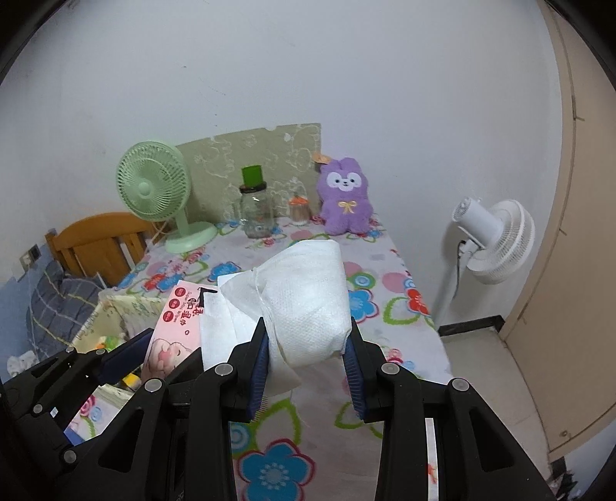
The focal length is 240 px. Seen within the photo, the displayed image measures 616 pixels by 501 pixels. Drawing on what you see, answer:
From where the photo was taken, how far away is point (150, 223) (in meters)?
0.708

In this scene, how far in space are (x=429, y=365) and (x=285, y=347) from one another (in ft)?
0.885

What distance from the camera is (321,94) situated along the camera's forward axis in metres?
0.536

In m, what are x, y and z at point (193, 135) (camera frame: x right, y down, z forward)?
(-0.345, -0.396, 0.592)

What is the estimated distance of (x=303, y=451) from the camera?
0.202 meters

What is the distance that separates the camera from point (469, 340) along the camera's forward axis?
1.058 meters

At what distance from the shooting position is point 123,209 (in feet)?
2.312

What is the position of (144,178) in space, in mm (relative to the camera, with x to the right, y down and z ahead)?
(-378, -201, 436)

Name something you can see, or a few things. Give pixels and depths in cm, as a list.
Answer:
- white floor fan [496,238]: 53.4 cm
- white folded towel [304,305]: 10.6 cm
- wipes pack [173,327]: 13.7 cm

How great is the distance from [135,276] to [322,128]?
0.660m

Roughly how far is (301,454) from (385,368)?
21.4 cm

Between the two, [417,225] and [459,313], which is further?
[459,313]

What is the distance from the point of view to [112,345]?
238 mm

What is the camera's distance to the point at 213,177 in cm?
67.3

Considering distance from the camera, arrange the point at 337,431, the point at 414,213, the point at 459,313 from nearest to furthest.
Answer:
1. the point at 337,431
2. the point at 414,213
3. the point at 459,313

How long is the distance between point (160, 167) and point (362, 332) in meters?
0.539

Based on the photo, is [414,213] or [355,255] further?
[414,213]

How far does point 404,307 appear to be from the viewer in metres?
0.378
